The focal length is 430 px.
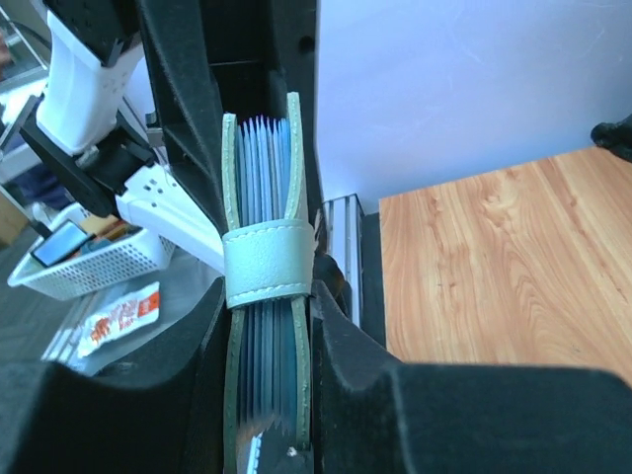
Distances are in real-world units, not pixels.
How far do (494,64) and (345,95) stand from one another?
0.21m

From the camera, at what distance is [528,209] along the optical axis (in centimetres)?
59.1

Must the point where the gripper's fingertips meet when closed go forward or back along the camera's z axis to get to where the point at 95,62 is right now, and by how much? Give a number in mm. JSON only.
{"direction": "forward", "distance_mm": 142}

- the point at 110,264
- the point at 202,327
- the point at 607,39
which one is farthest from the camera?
the point at 110,264

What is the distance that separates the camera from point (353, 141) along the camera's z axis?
2.275ft

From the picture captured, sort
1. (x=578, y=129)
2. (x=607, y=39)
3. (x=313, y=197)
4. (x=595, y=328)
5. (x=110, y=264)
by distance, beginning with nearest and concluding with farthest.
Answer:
(x=313, y=197) → (x=595, y=328) → (x=607, y=39) → (x=578, y=129) → (x=110, y=264)

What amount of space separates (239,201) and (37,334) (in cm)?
271.3

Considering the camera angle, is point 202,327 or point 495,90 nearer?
point 202,327

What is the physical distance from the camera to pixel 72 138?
15.79 inches

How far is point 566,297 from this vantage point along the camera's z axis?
0.48 meters

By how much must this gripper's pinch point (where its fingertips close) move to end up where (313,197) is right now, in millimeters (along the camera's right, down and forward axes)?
(14, -34, 15)

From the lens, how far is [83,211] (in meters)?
0.90

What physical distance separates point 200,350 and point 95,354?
0.71 meters

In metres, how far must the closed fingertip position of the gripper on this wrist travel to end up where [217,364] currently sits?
0.07

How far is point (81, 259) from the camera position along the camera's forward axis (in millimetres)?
743

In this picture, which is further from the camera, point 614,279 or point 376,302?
point 376,302

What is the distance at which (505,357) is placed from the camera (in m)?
0.45

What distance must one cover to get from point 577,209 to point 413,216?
0.21 metres

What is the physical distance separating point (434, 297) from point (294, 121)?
449 mm

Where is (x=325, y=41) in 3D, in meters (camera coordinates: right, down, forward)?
(0.012, -0.274, 0.595)

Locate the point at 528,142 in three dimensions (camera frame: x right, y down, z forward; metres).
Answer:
(0.324, -0.144, 0.665)

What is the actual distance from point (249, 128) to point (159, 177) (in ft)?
1.23

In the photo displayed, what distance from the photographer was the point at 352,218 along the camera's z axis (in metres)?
0.71

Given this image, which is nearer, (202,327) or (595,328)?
(202,327)

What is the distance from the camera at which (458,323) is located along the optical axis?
0.50 m

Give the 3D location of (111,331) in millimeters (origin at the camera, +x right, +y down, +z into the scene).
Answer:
(-351, 161, 706)

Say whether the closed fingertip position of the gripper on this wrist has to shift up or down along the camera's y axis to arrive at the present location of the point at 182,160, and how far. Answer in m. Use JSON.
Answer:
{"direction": "up", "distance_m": 0.056}
